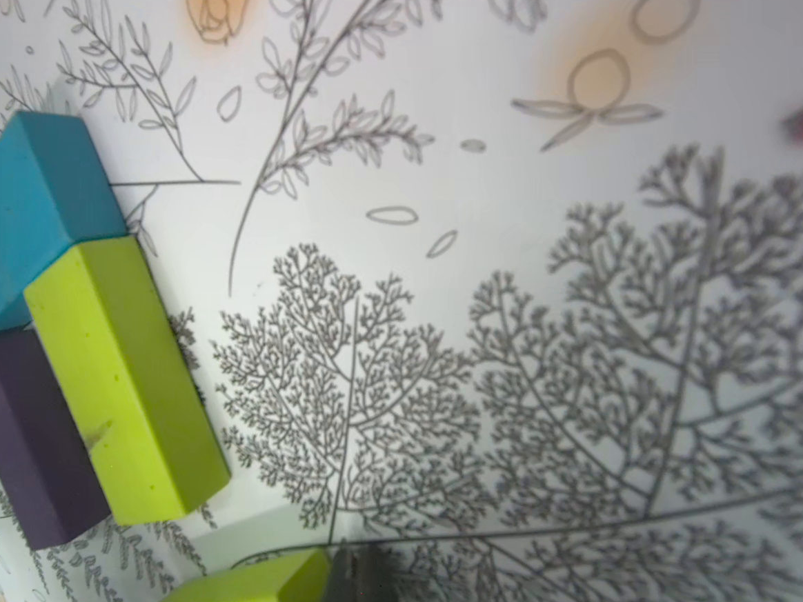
(1) What's the real length of the green block at <93, 300>, longest dimension, in meters? Digits only.
Solution: 0.059
(2) what is distance between the purple block at <6, 378> and the green block at <93, 300>
Answer in meters. Digits only.
Solution: 0.062
